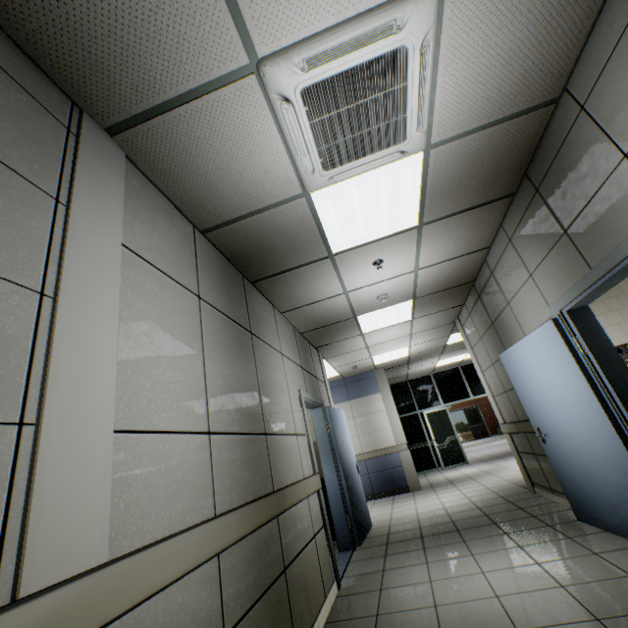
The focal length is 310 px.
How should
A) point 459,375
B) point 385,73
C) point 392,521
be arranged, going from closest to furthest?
1. point 385,73
2. point 392,521
3. point 459,375

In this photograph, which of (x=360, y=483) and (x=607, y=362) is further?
(x=360, y=483)

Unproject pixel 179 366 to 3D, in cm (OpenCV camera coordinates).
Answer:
(-82, 32, 191)

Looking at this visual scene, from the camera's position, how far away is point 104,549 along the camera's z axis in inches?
44.3

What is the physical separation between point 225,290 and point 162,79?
1.62 m

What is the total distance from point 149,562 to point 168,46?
2347 mm

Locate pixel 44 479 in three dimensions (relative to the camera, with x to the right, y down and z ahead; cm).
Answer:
(-87, 53, 101)

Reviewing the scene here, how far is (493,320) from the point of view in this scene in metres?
4.84

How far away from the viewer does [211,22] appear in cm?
151

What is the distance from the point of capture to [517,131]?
251cm

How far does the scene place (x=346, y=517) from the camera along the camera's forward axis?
186 inches

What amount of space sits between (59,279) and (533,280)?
4051 mm

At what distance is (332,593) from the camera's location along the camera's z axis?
318 centimetres

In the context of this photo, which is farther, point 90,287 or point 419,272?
point 419,272

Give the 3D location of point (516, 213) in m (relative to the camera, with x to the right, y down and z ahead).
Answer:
(2.16, -1.07, 3.35)

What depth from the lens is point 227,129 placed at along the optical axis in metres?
1.99

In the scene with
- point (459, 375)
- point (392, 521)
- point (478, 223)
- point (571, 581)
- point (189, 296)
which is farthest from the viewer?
point (459, 375)

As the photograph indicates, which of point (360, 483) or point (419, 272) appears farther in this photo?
point (360, 483)

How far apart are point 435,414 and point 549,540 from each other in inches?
331

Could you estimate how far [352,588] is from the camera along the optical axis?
10.9 ft

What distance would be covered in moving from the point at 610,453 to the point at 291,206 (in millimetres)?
3610

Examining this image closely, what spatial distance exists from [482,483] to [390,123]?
7825 mm

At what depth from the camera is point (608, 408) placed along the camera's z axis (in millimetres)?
2777
